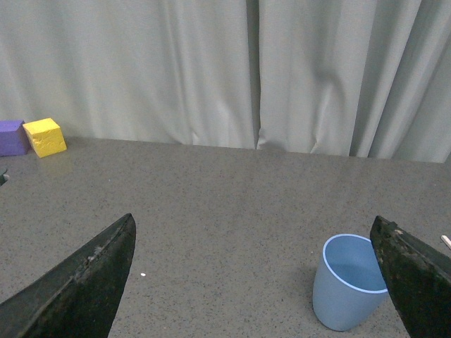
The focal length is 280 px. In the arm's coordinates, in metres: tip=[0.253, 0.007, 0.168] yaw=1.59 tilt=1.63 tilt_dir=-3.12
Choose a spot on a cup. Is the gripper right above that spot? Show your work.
Cup: pixel (349, 291)
Spot straight below the gripper: below the image
Offset right in the image ≈ 0.118 m
Offset up in the image ≈ 0.114 m
Image right, in the arm's axes = (cos(yaw), sin(yaw)) = (cos(1.59), sin(1.59)) = (-0.019, 1.000)
Image up, in the arm's axes = (-sin(yaw), cos(yaw)) = (-1.000, -0.019)
Move = offset right × image right + offset up × image up = 0.118 × (-0.019, 1.000) + 0.114 × (-1.000, -0.019) = (-0.116, 0.116) m
Goal = tip + move = (0.253, 0.007) + (-0.116, 0.116) = (0.137, 0.123) m
Distance to move = √((-0.116)² + 0.116²) = 0.164 m
Lined up (within 0.02 m)? 0.164 ≥ 0.02, so no
